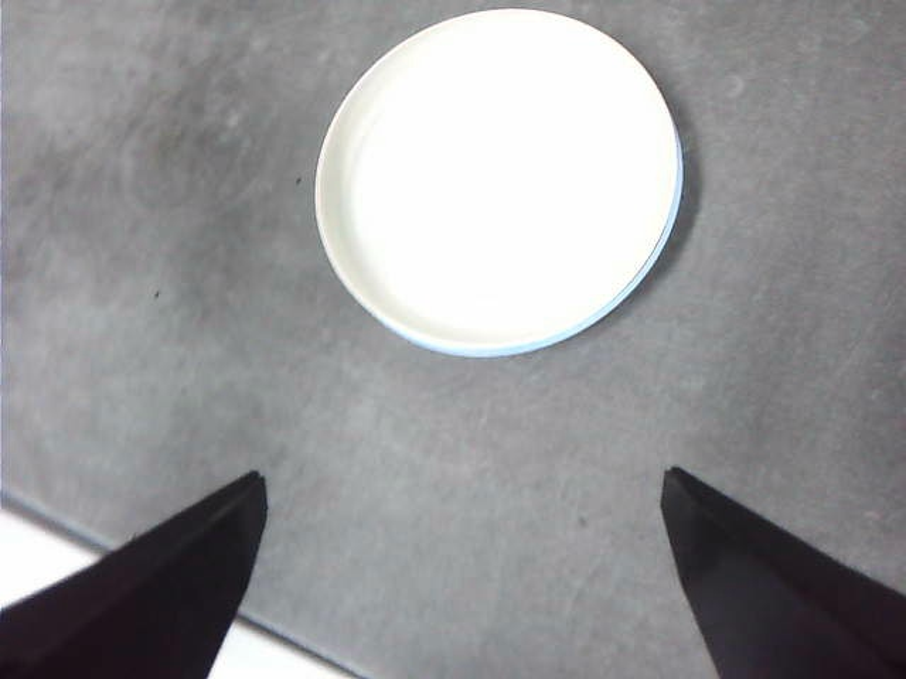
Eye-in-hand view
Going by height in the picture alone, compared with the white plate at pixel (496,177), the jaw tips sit lower.
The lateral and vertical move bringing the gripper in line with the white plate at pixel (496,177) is 1.9 centimeters to the right and 2.3 centimeters up.
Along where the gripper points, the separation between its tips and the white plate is 29.2 centimeters.
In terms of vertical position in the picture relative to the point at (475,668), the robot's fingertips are further up.
